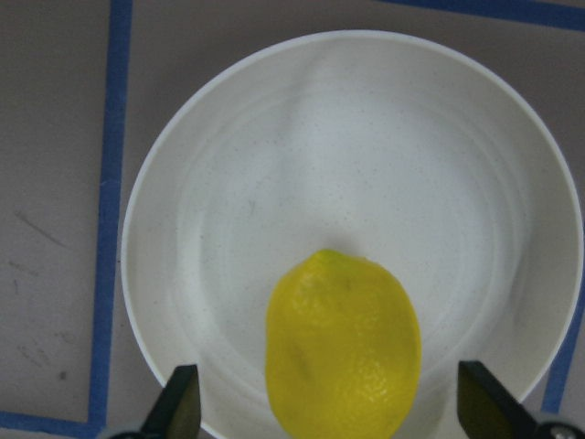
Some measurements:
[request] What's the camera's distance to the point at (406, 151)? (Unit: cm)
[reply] That's 19.7 cm.
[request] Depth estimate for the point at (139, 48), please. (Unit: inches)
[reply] Estimated at 7.6 in.
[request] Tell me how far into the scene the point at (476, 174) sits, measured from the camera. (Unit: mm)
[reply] 196 mm from the camera.
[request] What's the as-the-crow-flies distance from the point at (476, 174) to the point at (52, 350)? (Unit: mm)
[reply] roughly 228 mm
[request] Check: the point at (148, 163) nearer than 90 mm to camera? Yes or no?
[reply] No.
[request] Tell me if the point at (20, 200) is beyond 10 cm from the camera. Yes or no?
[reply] Yes.
